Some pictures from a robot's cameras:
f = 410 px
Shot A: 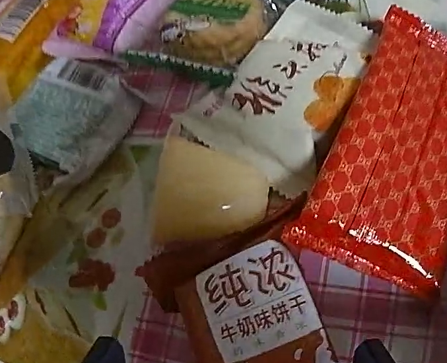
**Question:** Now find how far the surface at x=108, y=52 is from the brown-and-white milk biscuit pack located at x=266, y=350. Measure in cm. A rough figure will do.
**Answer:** roughly 15 centimetres

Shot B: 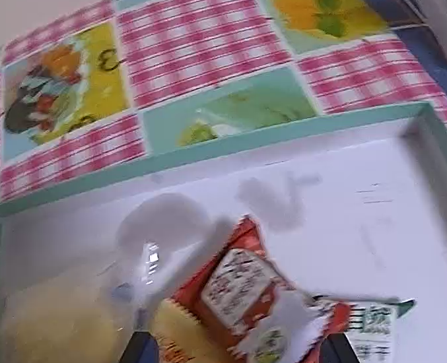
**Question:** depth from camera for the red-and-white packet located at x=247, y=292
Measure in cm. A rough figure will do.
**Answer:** roughly 17 centimetres

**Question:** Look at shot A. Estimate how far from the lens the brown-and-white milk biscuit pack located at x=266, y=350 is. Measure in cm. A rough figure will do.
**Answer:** roughly 11 centimetres

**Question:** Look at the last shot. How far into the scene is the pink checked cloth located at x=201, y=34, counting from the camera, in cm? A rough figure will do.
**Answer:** roughly 32 centimetres

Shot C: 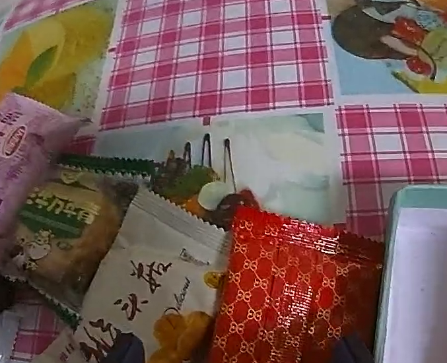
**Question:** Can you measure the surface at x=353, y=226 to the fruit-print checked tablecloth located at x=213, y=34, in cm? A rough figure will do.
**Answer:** roughly 13 centimetres

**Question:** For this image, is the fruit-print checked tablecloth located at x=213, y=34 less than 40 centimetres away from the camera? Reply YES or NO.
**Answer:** YES

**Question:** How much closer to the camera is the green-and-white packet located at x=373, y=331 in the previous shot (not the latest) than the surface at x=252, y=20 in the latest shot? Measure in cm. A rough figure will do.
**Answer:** 6 centimetres

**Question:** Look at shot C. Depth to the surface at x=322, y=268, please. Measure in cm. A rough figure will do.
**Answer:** roughly 13 centimetres

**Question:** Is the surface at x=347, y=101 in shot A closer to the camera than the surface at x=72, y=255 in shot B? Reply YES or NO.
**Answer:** YES

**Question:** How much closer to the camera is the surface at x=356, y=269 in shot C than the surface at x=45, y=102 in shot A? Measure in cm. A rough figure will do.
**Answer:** 4 centimetres

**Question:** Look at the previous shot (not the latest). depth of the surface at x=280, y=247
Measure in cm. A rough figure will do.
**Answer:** roughly 21 centimetres

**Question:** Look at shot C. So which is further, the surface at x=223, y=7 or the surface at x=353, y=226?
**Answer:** the surface at x=223, y=7

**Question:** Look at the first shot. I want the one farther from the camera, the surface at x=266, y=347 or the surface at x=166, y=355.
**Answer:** the surface at x=166, y=355

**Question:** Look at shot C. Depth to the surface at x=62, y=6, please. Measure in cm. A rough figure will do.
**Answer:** roughly 27 centimetres

